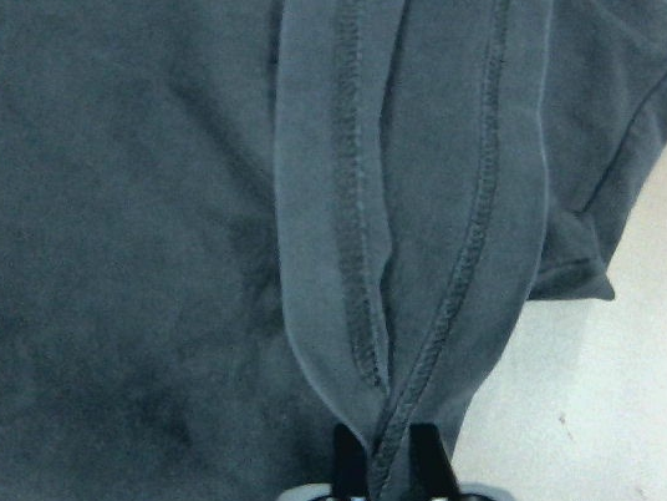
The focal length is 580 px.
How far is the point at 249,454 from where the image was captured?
0.156 meters

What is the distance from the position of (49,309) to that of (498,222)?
0.124 metres

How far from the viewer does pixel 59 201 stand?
15.7 cm

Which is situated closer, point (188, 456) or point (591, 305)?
point (188, 456)

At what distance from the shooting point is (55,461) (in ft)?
0.483

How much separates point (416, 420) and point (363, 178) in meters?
0.066

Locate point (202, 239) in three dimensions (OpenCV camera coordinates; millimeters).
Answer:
(-36, -3, 161)

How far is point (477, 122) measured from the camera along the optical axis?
0.170 meters

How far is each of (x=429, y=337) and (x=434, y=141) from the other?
0.058 m

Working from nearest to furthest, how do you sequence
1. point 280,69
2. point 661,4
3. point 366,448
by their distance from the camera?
point 366,448, point 280,69, point 661,4

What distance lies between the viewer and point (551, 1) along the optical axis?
189 millimetres

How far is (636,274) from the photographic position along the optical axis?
0.210 metres

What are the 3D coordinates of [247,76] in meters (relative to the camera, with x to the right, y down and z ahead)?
(-0.025, -0.050, 0.167)

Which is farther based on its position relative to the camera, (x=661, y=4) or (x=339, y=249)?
(x=661, y=4)

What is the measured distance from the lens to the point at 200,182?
0.163 meters

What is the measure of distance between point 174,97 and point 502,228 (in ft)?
0.328

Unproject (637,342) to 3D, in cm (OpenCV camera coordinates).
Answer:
(11.1, 3.3, 20.9)

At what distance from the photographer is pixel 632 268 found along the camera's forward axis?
210mm

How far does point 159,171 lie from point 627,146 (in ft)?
0.507

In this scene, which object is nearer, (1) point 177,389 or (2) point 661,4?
(1) point 177,389

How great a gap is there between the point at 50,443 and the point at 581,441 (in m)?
0.169

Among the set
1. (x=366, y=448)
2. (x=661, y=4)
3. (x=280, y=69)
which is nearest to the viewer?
(x=366, y=448)

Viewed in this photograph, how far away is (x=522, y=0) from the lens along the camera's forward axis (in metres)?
0.182
